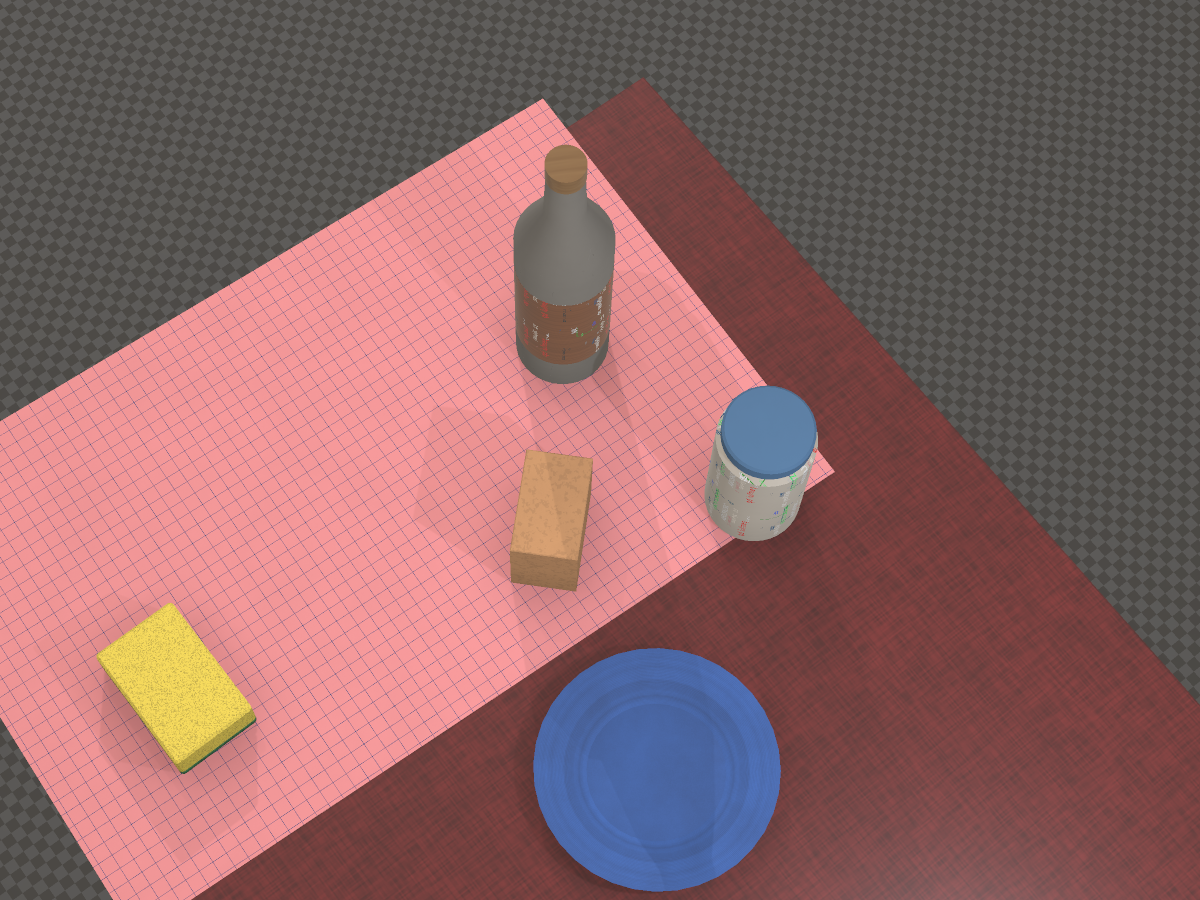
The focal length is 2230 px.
Guess how far the sponge at (177, 688) is from the lens.
A. 0.80m
B. 1.68m
Answer: B.
Find the distance between pixel (192, 763) and the box at (551, 520).
A. 0.33m
B. 0.59m
Answer: A.
what is distance between pixel (1057, 37) and pixel (704, 894)
A. 1.39m
B. 0.56m
C. 0.88m
Answer: A.
what is distance of the plate at (657, 769) to the camera
A. 6.27m
B. 3.26m
C. 12.03m
D. 1.70m
Answer: D.
Is the jar at (760, 463) at less than 1m from the camera?
A. Yes
B. No
Answer: B.
